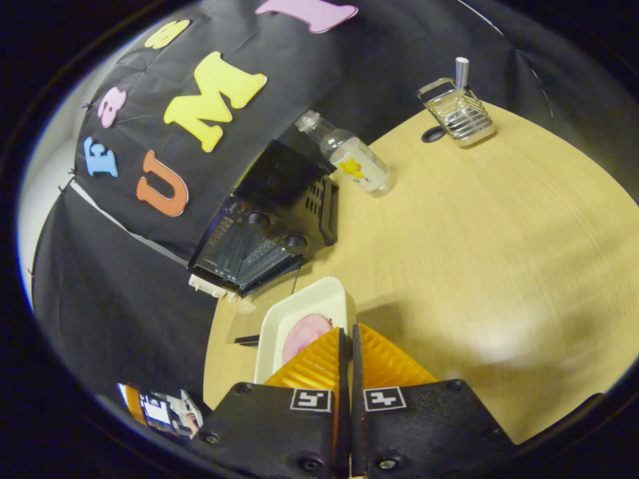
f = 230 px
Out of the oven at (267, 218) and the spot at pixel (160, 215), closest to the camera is the oven at (267, 218).
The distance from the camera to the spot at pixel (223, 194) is 76.4 centimetres.
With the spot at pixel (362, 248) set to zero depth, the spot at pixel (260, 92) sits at 15.3 centimetres.
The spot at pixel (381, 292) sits 25.6 centimetres from the camera.
